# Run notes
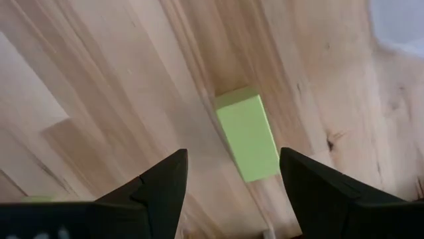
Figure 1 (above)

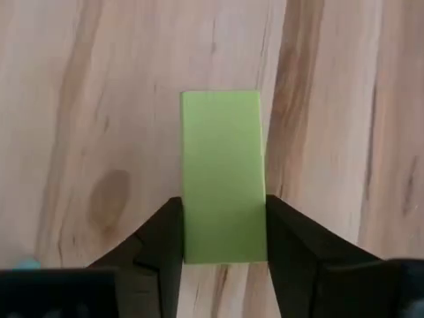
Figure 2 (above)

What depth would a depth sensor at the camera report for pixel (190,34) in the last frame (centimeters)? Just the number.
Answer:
13.8
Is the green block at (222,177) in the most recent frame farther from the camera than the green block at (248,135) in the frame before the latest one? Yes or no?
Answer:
no
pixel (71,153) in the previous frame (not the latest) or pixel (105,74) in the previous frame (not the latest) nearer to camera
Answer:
pixel (105,74) in the previous frame (not the latest)
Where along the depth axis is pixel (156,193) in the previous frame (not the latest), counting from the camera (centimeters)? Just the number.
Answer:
6.5
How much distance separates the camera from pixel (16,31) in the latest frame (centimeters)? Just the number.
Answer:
13.6
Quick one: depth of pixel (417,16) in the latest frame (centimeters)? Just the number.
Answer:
14.1
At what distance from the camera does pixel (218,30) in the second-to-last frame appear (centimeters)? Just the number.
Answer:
14.8
